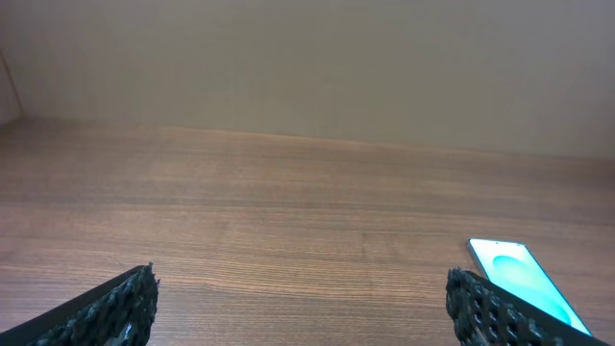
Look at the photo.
Operator: What side-to-side motion aligns the claw with the phone at (506, 263)? Measure in mm. Reply in plain English.
Robot: About 224 mm to the right.
Operator: How far should I advance the hand so its fingertips are level with the phone at (506, 263)? Measure in mm. Reply in plain English.
Robot: Estimated 197 mm.
